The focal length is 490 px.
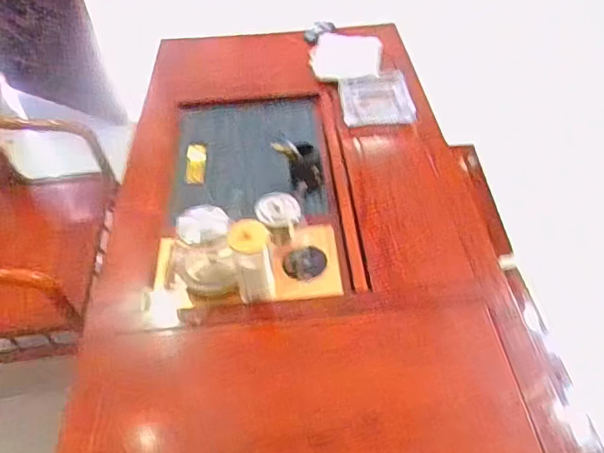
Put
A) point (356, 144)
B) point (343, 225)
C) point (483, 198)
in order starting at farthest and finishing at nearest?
point (483, 198) → point (356, 144) → point (343, 225)

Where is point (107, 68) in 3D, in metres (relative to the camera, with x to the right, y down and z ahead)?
(-1.004, -0.816, 2.582)

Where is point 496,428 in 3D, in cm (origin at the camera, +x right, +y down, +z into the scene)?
(30.7, 31.9, 77.2)

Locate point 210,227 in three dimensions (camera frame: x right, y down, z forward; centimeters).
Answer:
(-16.4, 0.2, 89.9)

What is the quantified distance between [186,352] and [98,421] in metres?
0.171

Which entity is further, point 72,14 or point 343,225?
point 72,14

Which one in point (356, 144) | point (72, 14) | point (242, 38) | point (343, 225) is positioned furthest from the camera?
point (72, 14)

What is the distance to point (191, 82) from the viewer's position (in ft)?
6.128

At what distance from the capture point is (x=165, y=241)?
3.373 feet

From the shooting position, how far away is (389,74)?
1.431 metres

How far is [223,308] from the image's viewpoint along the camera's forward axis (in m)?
0.938

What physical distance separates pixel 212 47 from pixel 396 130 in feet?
2.896

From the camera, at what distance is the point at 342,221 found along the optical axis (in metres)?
1.087

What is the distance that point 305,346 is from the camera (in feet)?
2.892

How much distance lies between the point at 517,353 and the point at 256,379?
17.60 inches

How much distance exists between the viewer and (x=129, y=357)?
853 millimetres

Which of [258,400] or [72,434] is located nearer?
[72,434]

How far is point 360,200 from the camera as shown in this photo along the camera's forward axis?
1115 millimetres

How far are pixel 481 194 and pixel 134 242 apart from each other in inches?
39.96

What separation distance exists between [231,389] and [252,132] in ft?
2.478

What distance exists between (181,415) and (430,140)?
85.8 centimetres

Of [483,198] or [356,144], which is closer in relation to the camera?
[356,144]

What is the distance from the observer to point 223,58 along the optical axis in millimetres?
1834
